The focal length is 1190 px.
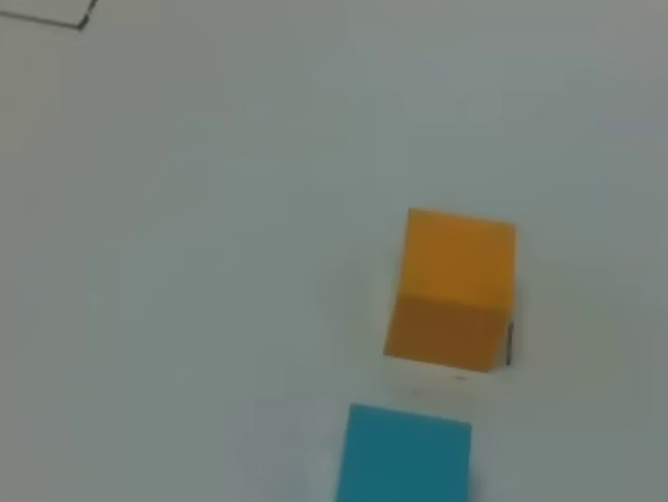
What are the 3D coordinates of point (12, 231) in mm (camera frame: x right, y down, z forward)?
(-120, -7, 451)

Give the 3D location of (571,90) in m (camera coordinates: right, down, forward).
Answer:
(0.106, -0.072, 0.540)

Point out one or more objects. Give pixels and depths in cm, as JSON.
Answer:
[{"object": "light blue cube", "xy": [401, 493], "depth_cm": 35.6}, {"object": "orange cube", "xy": [456, 286], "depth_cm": 41.0}]

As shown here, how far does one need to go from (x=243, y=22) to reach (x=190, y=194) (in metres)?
0.11

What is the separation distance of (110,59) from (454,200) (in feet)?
0.52

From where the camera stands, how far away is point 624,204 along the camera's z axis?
49.8 centimetres

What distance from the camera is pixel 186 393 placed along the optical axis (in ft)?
1.35

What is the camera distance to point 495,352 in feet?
1.39

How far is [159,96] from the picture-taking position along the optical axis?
508mm

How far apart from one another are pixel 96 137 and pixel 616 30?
0.25 meters

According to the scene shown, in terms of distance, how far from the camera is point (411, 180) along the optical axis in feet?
1.62

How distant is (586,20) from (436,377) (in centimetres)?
22.9

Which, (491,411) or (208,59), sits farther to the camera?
(208,59)

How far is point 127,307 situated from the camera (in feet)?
1.42

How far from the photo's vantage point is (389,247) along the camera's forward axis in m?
0.47

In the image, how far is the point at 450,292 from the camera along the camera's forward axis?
1.338 feet

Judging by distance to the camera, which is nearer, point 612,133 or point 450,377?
point 450,377
